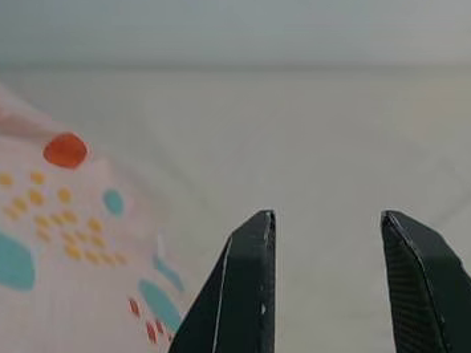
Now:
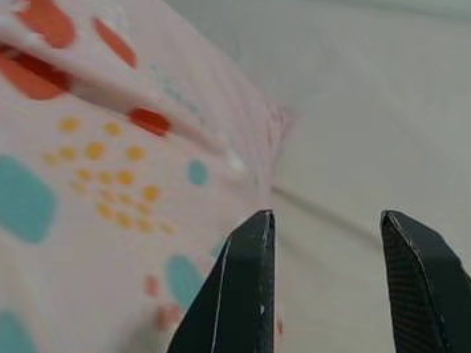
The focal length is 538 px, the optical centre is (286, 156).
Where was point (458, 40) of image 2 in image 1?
[287, 88]
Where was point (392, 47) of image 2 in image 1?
[219, 104]
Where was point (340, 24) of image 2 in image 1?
[166, 88]
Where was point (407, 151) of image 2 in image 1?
[222, 220]
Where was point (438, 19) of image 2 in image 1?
[269, 68]
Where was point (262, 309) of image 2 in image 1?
on the gripper
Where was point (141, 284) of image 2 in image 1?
moved
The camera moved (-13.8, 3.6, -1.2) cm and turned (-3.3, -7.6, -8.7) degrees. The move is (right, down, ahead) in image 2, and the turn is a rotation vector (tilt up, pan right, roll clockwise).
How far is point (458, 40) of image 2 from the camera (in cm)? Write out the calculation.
In image 1: (287, 88)
Lens distortion: small
Corrected for the turn = (287, 88) rotated by (3.3, 7.6, 8.7) degrees = (372, 62)
Disparity in x = 372 - 458 = -86 px
Pixels from centre = 372 - 286 = 86 px
Depth = (focal length * move right - pixels from centre * move ahead) / disparity = (538 * (-13.8) - 86 * (-1.2)) / (-86) = (-7424.4 - (-103.2)) / (-86) = -7321.2 / (-86) = 85.1 cm
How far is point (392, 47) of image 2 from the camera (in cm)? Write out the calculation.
In image 1: (219, 104)
Lens distortion: small
Corrected for the turn = (219, 104) rotated by (3.3, 7.6, 8.7) degrees = (301, 69)
Disparity in x = 301 - 392 = -91 px
Pixels from centre = 301 - 286 = 15 px
Depth = (focal length * move right - pixels from centre * move ahead) / disparity = (538 * (-13.8) - 15 * (-1.2)) / (-91) = (-7424.4 - (-18)) / (-91) = -7406.4 / (-91) = 81.4 cm
